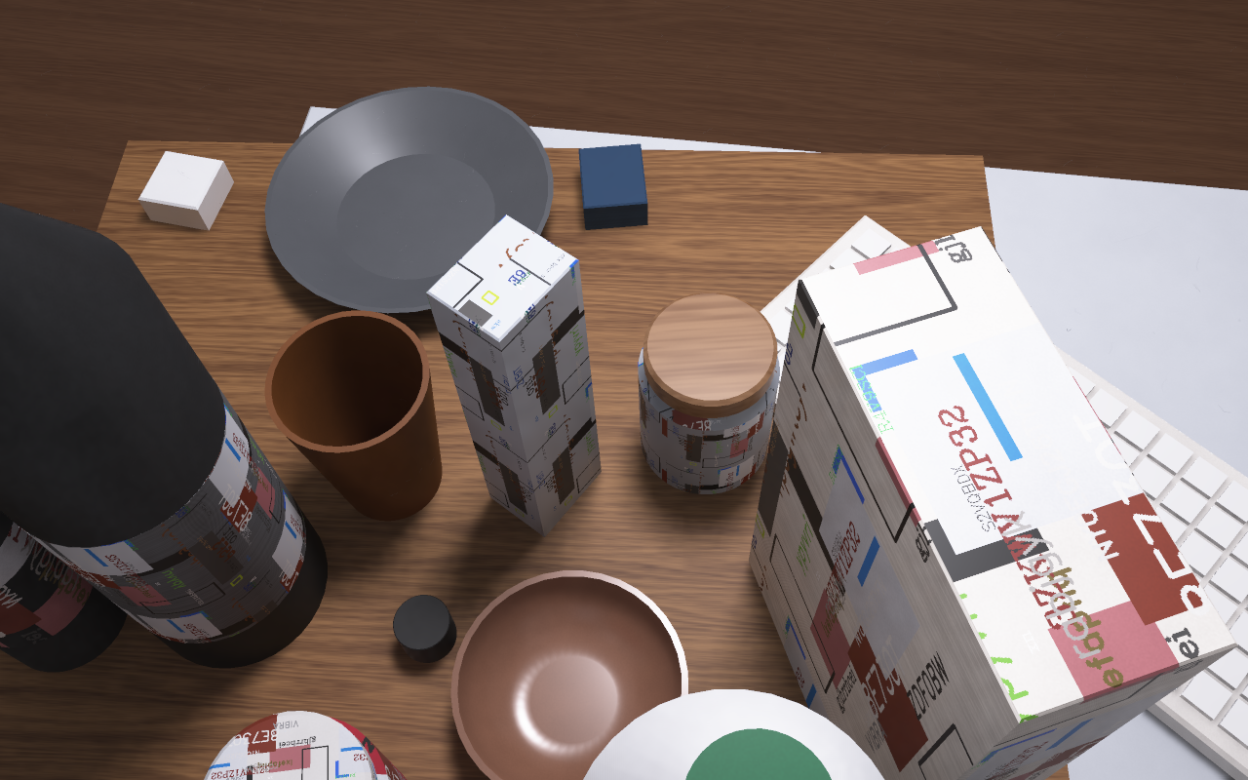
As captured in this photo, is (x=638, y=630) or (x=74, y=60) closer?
(x=638, y=630)

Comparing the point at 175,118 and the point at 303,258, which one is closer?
the point at 303,258

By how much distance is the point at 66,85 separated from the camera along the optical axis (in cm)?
160.0

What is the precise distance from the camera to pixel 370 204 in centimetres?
68.6

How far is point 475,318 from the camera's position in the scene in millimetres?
423

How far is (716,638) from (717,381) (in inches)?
5.10

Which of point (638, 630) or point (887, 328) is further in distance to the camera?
point (638, 630)

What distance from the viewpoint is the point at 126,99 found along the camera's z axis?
1583mm

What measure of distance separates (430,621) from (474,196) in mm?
270

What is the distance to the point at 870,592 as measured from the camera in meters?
0.383

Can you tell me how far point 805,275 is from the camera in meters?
0.639

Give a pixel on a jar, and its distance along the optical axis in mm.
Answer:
(707, 392), 509 mm

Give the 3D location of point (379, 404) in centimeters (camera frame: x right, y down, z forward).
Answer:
(-12.5, 0.7, 58.6)

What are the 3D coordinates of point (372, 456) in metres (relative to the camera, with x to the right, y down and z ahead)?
(-0.111, 0.030, 0.506)

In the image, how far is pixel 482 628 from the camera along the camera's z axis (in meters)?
0.529

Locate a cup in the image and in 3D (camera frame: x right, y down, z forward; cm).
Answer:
(357, 403), at (-13.5, 0.7, 58.0)

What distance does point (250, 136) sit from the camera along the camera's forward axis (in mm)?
1543

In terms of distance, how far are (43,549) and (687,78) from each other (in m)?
1.238

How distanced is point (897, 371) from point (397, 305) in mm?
354
